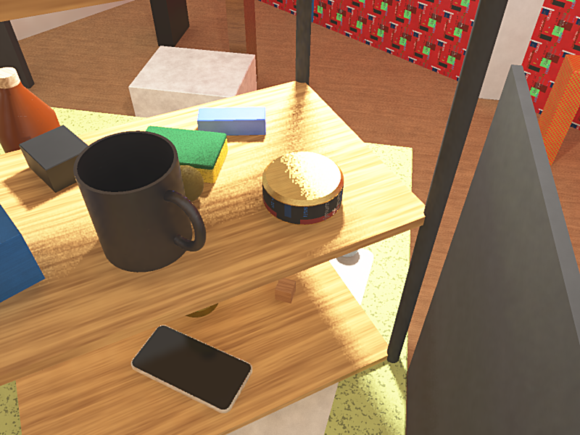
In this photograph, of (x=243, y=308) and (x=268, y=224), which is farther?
(x=243, y=308)

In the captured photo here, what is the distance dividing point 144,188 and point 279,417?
406 millimetres

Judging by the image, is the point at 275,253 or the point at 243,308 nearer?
the point at 275,253

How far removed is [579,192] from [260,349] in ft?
7.21

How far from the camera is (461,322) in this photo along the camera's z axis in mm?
1061

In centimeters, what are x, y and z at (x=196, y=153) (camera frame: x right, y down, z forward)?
(-10.4, -7.1, 56.5)

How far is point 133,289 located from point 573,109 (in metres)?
2.40

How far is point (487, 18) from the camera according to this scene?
38.0cm

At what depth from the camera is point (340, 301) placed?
2.618 ft

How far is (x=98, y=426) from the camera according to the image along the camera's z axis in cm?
65.8

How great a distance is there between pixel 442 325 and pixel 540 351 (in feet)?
2.10

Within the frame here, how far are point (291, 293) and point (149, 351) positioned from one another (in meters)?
0.22

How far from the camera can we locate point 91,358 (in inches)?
28.59

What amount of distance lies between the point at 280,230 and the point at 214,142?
0.454 ft

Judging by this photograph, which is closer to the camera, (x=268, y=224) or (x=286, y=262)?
(x=286, y=262)

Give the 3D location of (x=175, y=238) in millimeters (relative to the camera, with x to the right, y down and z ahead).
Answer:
(-106, 20, 471)

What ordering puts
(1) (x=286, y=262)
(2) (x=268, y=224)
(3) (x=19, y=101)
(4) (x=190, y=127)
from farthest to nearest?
1. (3) (x=19, y=101)
2. (4) (x=190, y=127)
3. (2) (x=268, y=224)
4. (1) (x=286, y=262)

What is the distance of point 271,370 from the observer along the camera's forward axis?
2.344 feet

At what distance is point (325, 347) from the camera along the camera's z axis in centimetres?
74.0

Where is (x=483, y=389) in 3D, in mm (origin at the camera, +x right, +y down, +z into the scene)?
(320, 285, 845)

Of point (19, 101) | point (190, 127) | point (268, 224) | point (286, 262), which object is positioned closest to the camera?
point (286, 262)

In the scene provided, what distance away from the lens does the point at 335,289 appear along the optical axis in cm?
81.4

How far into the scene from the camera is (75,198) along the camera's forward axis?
551 mm
